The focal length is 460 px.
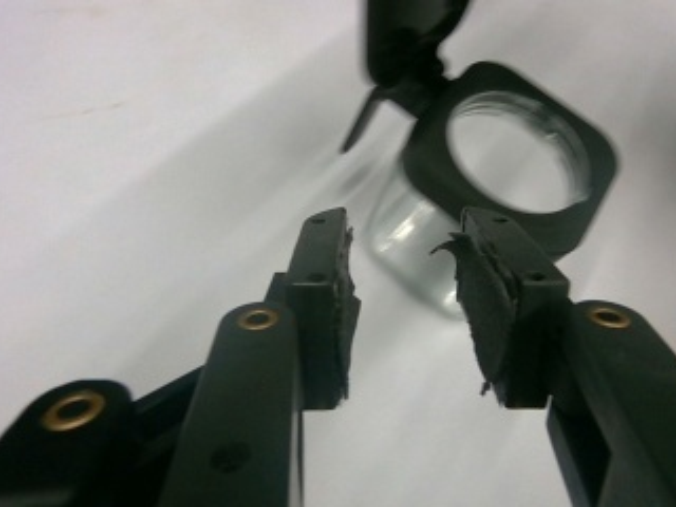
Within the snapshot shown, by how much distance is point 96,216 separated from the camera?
0.22 m

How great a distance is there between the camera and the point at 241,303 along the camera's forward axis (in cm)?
21.2

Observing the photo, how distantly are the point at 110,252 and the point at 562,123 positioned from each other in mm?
199

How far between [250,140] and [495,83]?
130 mm

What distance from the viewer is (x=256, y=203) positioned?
233 mm

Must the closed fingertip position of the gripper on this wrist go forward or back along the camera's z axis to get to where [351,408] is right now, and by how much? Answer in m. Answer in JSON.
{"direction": "forward", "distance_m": 0.091}

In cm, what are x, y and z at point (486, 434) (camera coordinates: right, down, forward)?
(6.7, 8.1, 20.2)

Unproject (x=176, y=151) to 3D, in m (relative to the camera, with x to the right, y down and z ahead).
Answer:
(-0.081, -0.052, 0.238)

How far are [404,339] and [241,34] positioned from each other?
0.21 meters

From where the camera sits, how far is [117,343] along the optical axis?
195mm

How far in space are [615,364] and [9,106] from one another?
0.908 ft

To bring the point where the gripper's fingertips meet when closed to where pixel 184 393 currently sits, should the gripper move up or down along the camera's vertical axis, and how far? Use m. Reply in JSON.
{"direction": "down", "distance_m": 0.026}

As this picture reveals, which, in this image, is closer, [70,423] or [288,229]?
[70,423]

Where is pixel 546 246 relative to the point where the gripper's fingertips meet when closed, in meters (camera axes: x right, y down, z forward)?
(0.058, 0.002, 0.043)

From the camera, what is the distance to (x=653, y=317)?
0.24 m

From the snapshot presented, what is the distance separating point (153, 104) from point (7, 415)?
6.19 inches

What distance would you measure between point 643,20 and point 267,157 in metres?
0.36

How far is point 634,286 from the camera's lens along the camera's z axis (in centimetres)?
25.1

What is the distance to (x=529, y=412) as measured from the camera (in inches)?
8.22

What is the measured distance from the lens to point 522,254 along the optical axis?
84 mm

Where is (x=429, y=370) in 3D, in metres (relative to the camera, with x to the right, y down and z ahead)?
(0.043, 0.055, 0.211)

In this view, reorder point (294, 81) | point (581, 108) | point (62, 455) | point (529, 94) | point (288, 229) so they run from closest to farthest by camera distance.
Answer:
point (62, 455) → point (529, 94) → point (288, 229) → point (294, 81) → point (581, 108)

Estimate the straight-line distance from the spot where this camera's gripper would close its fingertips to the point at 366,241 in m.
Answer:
0.13

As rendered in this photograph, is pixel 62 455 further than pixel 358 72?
No

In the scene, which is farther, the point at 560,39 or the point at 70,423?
the point at 560,39

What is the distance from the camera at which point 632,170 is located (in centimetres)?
29.2

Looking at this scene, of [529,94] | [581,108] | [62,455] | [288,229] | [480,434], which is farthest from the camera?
[581,108]
